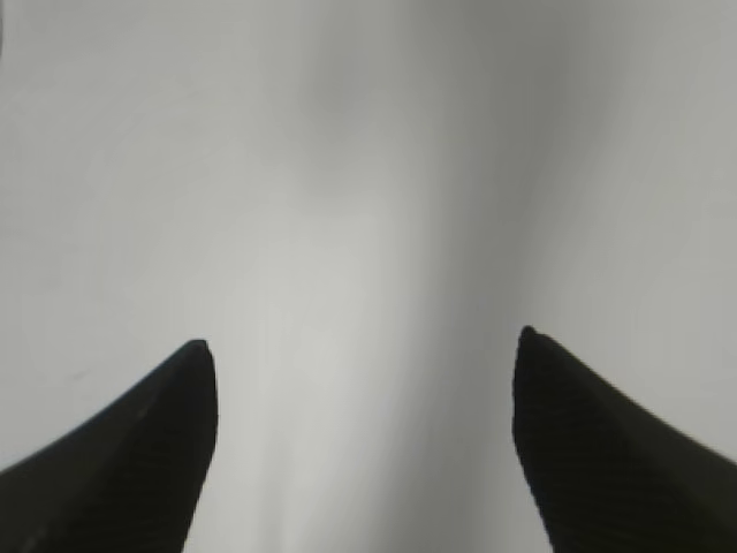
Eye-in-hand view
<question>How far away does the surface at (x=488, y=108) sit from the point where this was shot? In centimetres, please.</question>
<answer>22.6 cm</answer>
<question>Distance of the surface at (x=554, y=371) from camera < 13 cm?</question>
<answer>yes</answer>
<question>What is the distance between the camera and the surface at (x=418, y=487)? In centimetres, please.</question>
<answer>26.1 cm</answer>
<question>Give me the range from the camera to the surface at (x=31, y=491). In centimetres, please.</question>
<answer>6.9 cm</answer>
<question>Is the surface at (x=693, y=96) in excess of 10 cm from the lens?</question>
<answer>yes</answer>
